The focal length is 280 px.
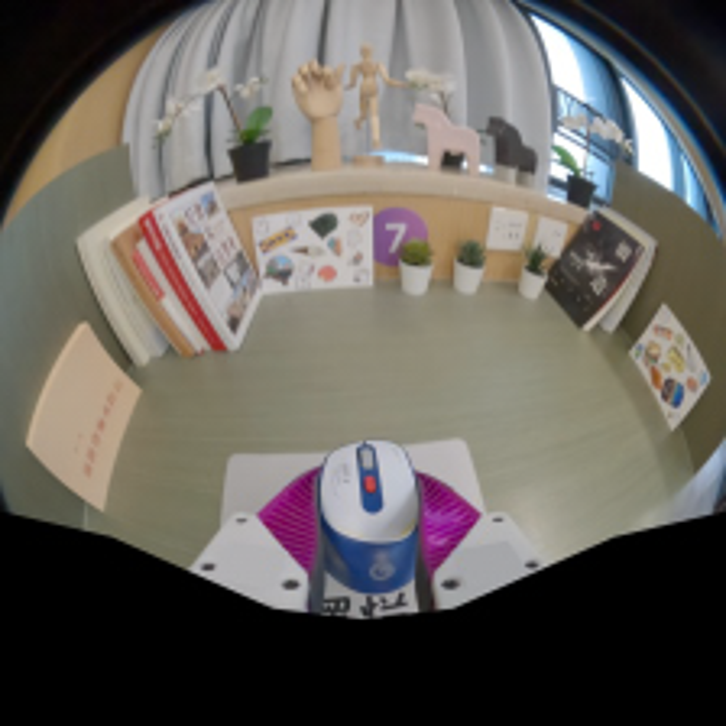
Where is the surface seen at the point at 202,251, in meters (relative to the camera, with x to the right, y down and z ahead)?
(-0.225, -0.155, 0.328)

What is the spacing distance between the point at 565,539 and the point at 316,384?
353 mm

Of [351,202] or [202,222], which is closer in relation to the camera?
[202,222]

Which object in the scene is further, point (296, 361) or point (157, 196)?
point (157, 196)

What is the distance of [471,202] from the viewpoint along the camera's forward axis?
0.424 m

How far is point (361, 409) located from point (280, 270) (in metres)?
0.312

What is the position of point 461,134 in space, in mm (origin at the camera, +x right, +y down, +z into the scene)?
(188, -436, 382)

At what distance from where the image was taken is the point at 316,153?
0.402 metres

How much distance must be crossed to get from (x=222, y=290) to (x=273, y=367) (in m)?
0.144

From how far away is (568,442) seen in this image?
272mm

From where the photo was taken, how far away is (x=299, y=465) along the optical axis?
27.3cm

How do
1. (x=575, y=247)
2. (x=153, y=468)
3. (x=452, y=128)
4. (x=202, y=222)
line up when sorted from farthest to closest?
(x=575, y=247), (x=452, y=128), (x=202, y=222), (x=153, y=468)

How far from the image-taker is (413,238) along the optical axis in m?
0.473

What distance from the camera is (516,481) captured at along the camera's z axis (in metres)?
0.248

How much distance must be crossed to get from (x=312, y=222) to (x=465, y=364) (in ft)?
1.104

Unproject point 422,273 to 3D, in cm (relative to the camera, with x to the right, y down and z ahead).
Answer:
(10.1, -15.0, 45.9)

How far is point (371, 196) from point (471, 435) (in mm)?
395

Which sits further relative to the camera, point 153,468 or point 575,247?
point 575,247

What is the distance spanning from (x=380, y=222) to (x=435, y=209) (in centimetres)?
10.1

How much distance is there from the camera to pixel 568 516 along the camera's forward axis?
206 millimetres

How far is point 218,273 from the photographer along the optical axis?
14.45 inches

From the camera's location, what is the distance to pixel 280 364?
1.232ft

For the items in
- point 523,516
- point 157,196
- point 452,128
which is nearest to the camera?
point 523,516
